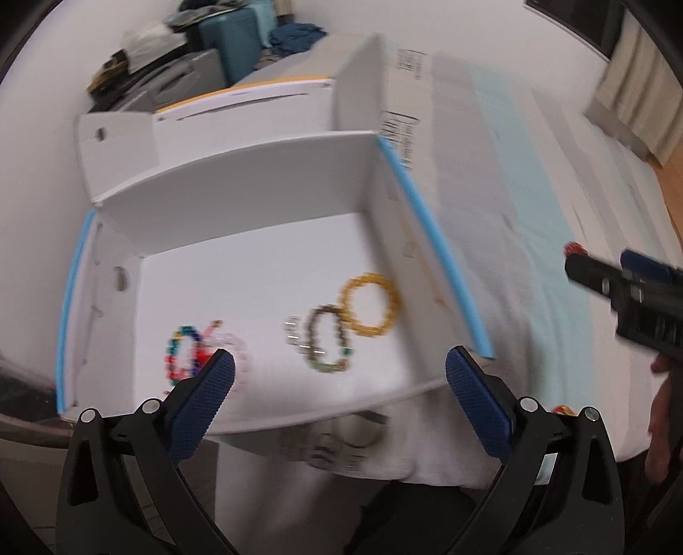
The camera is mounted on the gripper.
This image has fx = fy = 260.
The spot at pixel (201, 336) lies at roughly 9.9 in from the camera.
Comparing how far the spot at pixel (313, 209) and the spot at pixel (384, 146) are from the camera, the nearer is the spot at pixel (384, 146).
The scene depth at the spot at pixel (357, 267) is 11.6 in.
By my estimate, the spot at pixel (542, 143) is 19.8 in from the camera.
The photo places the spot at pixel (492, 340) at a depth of 10.2 in.
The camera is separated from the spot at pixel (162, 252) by 11.8 in.
